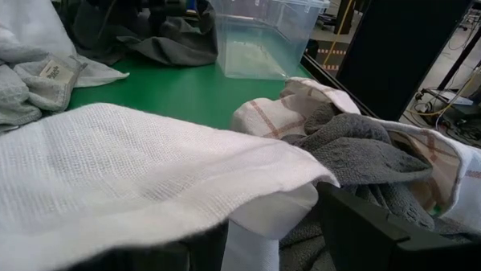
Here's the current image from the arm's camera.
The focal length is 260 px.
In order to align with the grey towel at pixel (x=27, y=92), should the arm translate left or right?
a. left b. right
a. left
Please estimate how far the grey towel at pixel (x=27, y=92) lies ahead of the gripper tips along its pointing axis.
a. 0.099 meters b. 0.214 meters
b. 0.214 meters
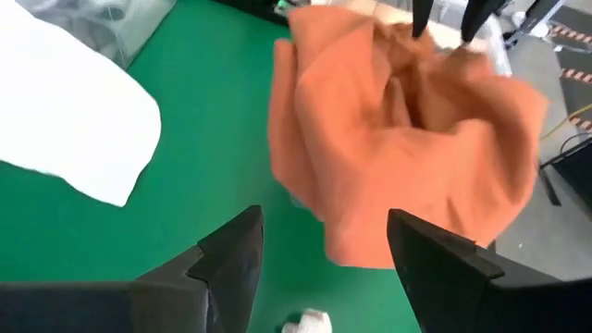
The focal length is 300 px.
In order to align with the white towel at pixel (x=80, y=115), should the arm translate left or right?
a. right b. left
b. left
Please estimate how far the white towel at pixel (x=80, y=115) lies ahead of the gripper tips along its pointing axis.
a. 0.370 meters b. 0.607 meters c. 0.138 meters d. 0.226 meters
d. 0.226 meters
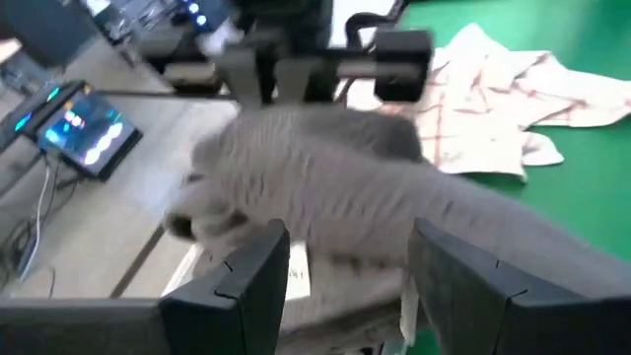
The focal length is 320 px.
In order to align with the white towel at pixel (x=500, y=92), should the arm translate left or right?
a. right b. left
a. right
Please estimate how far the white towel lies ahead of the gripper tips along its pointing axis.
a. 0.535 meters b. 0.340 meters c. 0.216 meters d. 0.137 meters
b. 0.340 meters
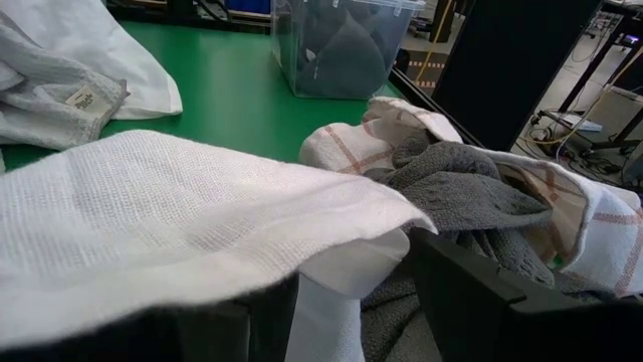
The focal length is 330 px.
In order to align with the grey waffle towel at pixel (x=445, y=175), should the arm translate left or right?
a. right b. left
a. right
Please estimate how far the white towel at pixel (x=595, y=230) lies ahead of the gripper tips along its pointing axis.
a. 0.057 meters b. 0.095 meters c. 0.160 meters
b. 0.095 meters
